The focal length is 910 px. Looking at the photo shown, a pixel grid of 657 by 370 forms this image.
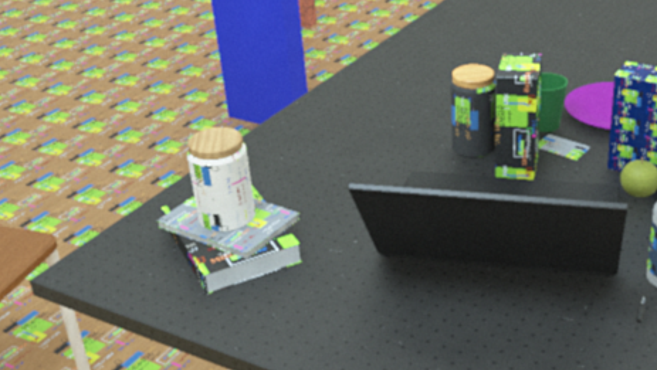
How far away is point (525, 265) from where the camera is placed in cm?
126.5

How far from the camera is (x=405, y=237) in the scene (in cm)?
125.2

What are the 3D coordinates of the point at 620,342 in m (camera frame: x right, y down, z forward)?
(0.367, 0.200, 1.119)

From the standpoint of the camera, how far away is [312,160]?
62.71 inches

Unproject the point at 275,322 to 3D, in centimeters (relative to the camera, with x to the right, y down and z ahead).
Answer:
(-6.8, 18.1, 122.2)

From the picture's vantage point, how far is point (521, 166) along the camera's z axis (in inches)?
57.79

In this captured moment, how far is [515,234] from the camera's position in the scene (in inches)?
46.18

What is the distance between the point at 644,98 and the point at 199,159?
2.257 feet

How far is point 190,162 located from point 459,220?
15.31 inches

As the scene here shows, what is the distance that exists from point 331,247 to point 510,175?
33.6 cm

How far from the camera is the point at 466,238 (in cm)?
121.7

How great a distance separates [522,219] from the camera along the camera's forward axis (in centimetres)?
112.5

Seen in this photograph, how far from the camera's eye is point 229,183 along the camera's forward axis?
4.261ft

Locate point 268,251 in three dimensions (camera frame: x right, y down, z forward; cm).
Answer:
(-8.3, 9.4, 130.8)

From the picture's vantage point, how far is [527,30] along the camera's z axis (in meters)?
2.043

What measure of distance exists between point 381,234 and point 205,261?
0.249 meters
